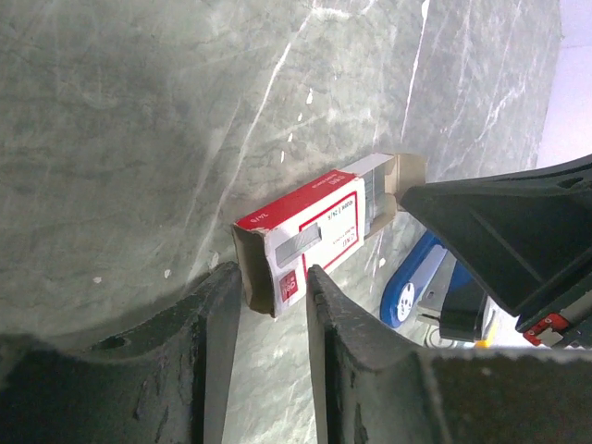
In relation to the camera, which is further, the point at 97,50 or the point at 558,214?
the point at 558,214

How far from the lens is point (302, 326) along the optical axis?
19.9cm

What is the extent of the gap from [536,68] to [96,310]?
2.245 ft

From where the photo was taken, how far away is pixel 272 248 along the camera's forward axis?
143 mm

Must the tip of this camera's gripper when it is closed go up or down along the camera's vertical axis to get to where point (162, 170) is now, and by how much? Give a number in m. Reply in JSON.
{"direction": "up", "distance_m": 0.034}

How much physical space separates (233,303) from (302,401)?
4.38 inches

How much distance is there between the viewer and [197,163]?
132mm

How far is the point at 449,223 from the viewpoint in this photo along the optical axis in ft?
0.68

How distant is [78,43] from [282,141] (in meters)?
0.08

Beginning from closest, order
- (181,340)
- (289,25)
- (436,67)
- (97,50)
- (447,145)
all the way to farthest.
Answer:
1. (181,340)
2. (97,50)
3. (289,25)
4. (436,67)
5. (447,145)

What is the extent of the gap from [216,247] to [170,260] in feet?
0.06

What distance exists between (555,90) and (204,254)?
887 mm

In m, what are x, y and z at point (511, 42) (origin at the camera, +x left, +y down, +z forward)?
(-0.236, -0.198, 0.441)

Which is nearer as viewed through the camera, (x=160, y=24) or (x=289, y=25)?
(x=160, y=24)

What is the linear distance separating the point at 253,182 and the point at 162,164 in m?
0.04

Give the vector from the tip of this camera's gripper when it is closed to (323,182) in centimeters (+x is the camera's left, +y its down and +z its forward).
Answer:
(-2.1, -3.6, 3.3)

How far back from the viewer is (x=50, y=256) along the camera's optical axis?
0.327 ft

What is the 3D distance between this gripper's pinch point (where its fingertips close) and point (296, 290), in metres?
0.02

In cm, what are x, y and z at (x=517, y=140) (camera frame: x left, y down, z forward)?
(-30.7, -11.4, 55.7)

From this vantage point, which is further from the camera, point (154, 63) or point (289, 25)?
point (289, 25)

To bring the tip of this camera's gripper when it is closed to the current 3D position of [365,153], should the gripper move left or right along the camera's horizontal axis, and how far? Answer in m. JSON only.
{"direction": "right", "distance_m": 0.047}

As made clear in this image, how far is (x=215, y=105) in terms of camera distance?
5.26 inches

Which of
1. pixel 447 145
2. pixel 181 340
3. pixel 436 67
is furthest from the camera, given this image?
pixel 447 145

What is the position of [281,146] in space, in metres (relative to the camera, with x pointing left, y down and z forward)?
(0.006, -0.031, 0.164)

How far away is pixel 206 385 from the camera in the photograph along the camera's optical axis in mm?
85

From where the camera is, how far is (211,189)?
13.8 centimetres

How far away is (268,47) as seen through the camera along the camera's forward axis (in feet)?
0.49
